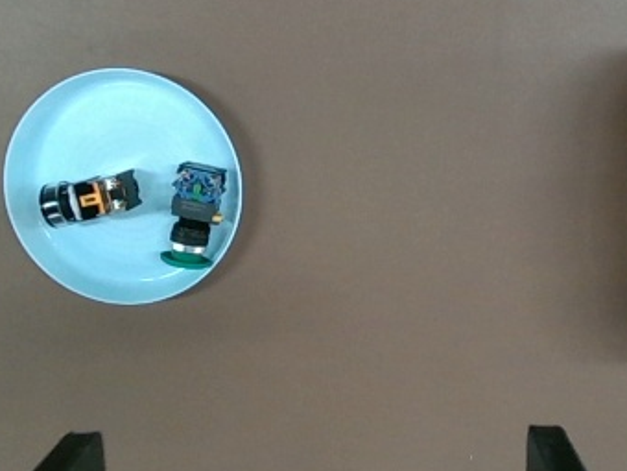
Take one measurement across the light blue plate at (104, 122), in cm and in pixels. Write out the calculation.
Actual size ≈ 18.3 cm
Edges: (42, 267), (204, 105)
Size in pixels = √((204 − 42)² + (267 − 105)²) = 229 px
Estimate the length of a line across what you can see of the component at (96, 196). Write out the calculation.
Actual size ≈ 7.1 cm
Edges: (42, 207), (138, 188)
Size in pixels = √((138 − 42)² + (207 − 188)²) = 98 px
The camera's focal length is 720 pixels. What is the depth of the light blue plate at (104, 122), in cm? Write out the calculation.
Depth = focal length × actual size ÷ size in pixels = 720 × 18.3 ÷ 229 = 57.5 cm
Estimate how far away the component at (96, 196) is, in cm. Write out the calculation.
Depth = focal length × actual size ÷ size in pixels = 720 × 7.1 ÷ 98 = 52.2 cm
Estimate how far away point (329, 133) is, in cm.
56.1
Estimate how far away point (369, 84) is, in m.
0.555
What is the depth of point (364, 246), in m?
0.573
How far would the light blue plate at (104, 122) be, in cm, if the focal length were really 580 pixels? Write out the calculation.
Depth = focal length × actual size ÷ size in pixels = 580 × 18.3 ÷ 229 = 46.3 cm
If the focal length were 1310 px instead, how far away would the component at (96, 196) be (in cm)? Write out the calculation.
Depth = focal length × actual size ÷ size in pixels = 1310 × 7.1 ÷ 98 = 94.9 cm
